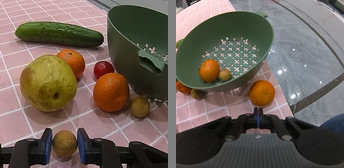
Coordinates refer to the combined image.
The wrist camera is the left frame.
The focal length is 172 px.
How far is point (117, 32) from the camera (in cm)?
19.0
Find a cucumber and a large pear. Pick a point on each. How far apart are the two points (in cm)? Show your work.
Cucumber: pixel (59, 34), depth ≈ 28.2 cm
Large pear: pixel (48, 83), depth ≈ 16.5 cm
Gap in the image plane ≈ 9.1 cm
Depth gap = 28.2 - 16.5 = 11.7 cm
Straight-line distance = sqrt(gap in the image plane^2 + depth gap^2) = sqrt(9.1^2 + 11.7^2) = 14.8 cm
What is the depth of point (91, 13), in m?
0.417
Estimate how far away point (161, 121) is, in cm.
20.9
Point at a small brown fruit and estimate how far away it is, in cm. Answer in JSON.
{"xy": [64, 143], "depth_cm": 14.0}
